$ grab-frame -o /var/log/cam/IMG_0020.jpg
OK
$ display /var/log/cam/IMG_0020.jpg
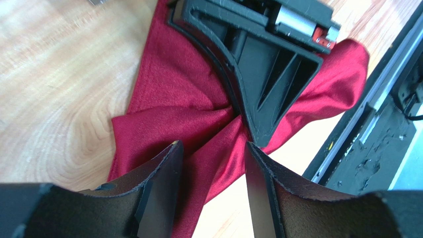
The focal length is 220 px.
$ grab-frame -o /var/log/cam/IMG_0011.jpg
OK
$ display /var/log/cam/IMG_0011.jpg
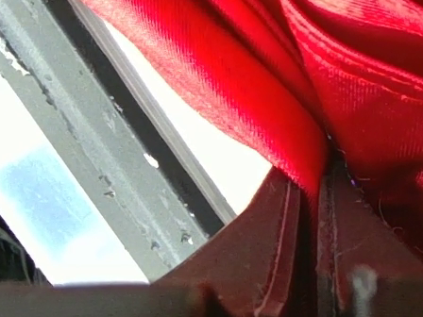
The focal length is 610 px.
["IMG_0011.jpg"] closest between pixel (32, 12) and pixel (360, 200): pixel (360, 200)
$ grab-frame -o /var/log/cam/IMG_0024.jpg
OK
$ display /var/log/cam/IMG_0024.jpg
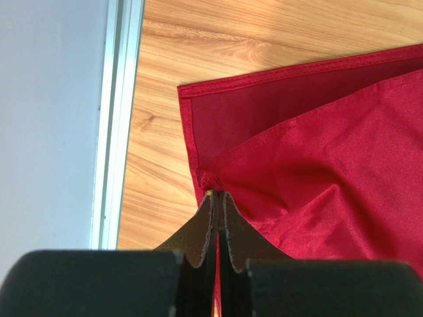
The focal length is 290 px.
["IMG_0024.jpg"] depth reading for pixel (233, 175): 23.6 cm
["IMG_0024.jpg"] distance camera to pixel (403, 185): 20.3 cm
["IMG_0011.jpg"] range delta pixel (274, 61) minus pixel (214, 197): -13.4 cm
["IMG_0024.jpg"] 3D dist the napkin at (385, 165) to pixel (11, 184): 29.3 cm
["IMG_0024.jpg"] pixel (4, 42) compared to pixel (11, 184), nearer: pixel (4, 42)
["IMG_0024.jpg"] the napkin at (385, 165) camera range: 20.1 cm
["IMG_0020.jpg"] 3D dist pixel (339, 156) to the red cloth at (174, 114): 22.2 cm
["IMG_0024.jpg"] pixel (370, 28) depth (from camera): 17.9 cm
